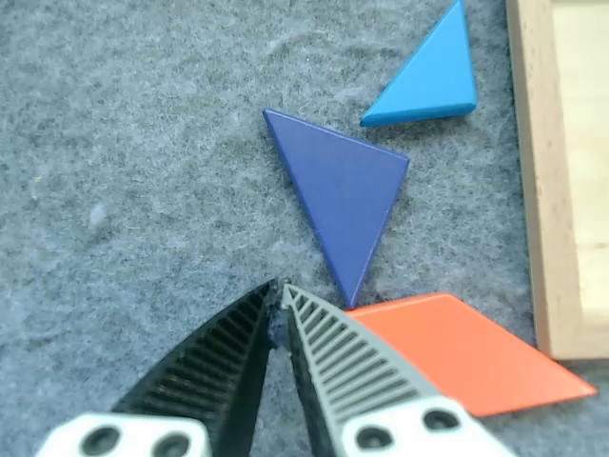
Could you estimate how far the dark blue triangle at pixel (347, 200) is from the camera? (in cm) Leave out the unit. 12.6
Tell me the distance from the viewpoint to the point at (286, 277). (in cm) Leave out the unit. 13.6
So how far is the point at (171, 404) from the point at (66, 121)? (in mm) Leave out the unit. 109
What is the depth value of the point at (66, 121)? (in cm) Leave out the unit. 14.5
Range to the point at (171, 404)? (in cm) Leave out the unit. 8.2
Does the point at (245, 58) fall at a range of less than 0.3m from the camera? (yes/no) yes
